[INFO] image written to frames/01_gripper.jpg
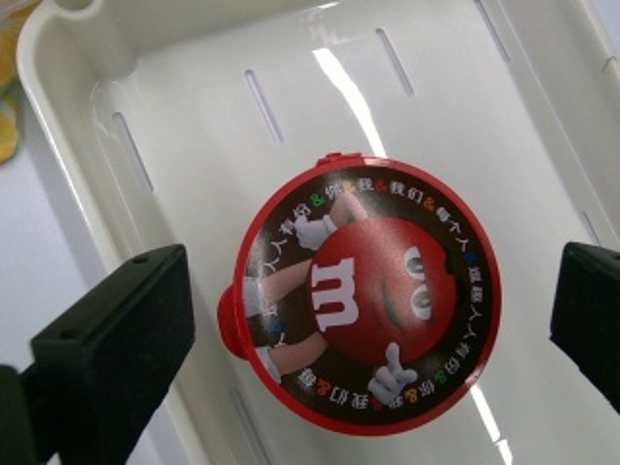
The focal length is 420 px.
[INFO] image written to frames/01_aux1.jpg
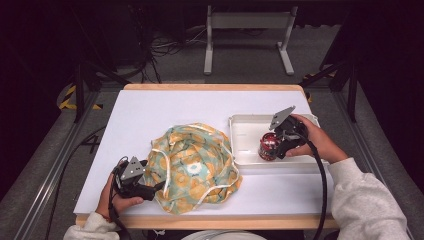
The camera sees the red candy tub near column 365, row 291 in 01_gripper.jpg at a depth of 9.3cm.
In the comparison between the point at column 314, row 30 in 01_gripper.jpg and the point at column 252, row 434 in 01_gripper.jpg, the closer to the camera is the point at column 252, row 434 in 01_gripper.jpg.
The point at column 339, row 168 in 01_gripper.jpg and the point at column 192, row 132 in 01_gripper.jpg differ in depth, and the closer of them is the point at column 339, row 168 in 01_gripper.jpg.
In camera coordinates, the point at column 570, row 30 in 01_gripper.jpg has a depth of 17.3cm.
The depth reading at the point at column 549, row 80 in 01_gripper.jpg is 19.1cm.
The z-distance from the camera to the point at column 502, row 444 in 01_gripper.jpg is 16.9cm.
